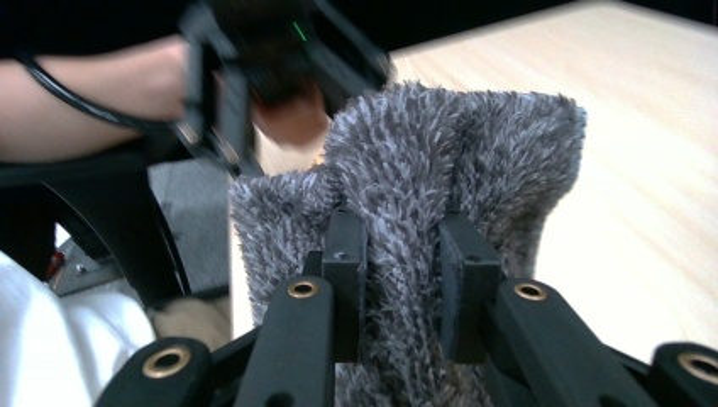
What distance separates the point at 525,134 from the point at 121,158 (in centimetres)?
38.3

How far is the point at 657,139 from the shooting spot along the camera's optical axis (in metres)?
0.322

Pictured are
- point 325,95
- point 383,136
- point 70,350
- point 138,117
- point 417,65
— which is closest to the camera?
point 383,136

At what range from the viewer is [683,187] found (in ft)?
0.913

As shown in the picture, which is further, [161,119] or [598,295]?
[161,119]

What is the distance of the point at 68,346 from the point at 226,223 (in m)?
1.125

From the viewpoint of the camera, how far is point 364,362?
8.8cm

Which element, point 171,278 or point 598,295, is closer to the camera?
point 598,295

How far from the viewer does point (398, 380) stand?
0.086m

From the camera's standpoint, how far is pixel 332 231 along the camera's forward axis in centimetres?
8.2

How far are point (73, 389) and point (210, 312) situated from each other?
12.7 cm

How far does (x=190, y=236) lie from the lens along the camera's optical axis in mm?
1343

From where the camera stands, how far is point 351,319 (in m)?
0.075

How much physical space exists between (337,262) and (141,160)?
1.184ft

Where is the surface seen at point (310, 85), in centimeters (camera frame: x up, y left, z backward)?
(6.9, 2.8, -21.3)

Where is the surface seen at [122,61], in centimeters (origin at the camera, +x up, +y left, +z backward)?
(11.8, 19.5, -30.2)

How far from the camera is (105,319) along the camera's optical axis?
0.334 m

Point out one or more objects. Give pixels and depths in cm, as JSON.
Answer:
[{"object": "fuzzy grey cloth", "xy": [441, 182], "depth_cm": 8.5}]
